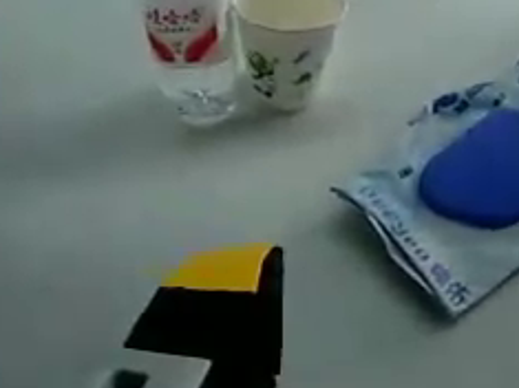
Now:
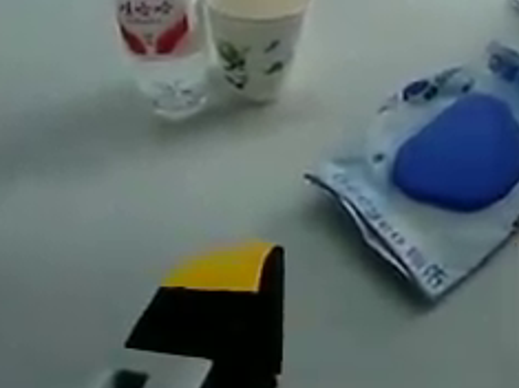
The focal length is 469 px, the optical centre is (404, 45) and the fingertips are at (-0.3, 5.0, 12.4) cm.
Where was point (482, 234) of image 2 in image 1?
[507, 252]
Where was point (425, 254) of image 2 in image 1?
[449, 271]
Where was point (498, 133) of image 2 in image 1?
out of view
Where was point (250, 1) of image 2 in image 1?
[280, 11]
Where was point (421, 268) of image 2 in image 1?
[444, 285]
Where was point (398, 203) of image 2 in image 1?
[424, 219]
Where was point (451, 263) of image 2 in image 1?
[475, 280]
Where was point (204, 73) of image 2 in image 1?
[232, 81]
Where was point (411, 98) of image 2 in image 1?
[441, 111]
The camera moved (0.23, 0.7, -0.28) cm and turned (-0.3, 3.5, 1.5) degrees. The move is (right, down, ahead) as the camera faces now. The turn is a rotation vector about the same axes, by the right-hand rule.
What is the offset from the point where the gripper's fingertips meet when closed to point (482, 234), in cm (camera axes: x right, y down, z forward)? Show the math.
In image 1: (507, 252)
Lens distortion: too large to triangulate
Depth by eye ≈ 26.3 cm
Right of the camera ≈ 4.7 cm
Down from the camera ≈ 11.4 cm
From the fingertips = (right, down, depth) − fingertips = (4.7, 11.4, 26.3) − (-0.3, 5.0, 12.4) = (5.0, 6.4, 13.9) cm
Would closing now pinch that exact spot? no
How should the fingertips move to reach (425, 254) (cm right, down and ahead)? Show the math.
In image 1: (449, 271)
Lens distortion: too large to triangulate
Depth by eye ≈ 24.8 cm
Right of the camera ≈ 1.2 cm
Down from the camera ≈ 12.0 cm
From the fingertips = (right, down, depth) − fingertips = (1.2, 12.0, 24.8) − (-0.3, 5.0, 12.4) = (1.5, 7.0, 12.4) cm
Would closing now pinch that exact spot? no
